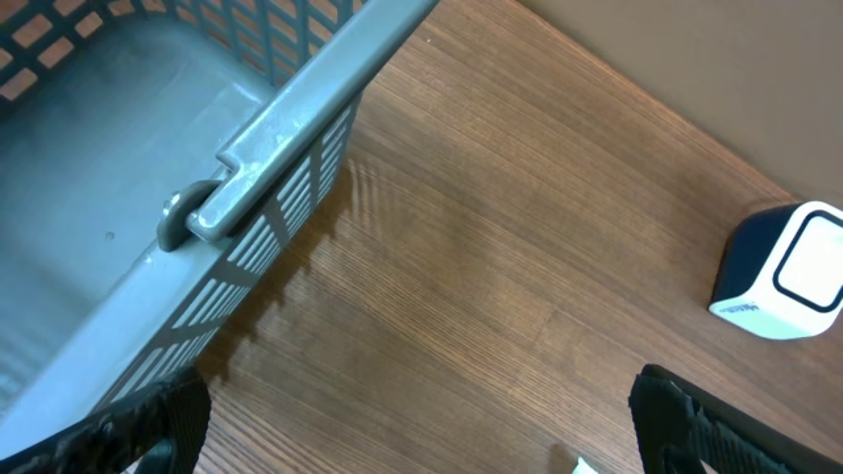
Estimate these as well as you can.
Is the grey plastic basket at x=156, y=87 leftwards compared to the claw?
a: Yes b: No
a
Tool tip moves 20 centimetres along its heading. Still short of the grey plastic basket at x=156, y=87 afterwards?
a: No b: Yes
b
